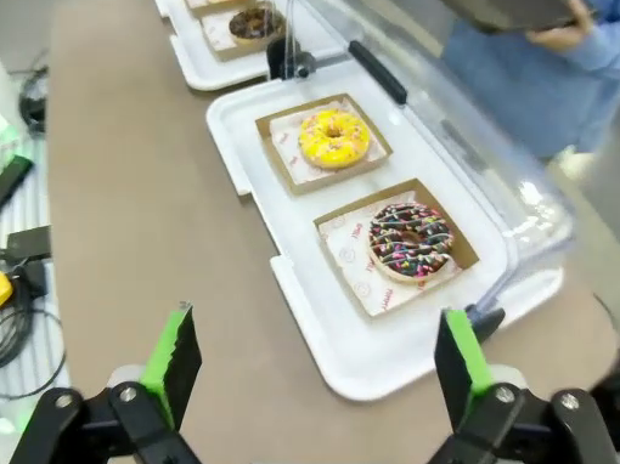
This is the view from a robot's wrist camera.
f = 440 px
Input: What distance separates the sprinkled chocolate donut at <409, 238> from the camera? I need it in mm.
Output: about 455 millimeters
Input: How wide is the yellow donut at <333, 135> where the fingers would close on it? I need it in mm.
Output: about 89 millimeters
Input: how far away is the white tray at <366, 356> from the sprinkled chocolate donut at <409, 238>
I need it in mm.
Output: about 132 millimeters
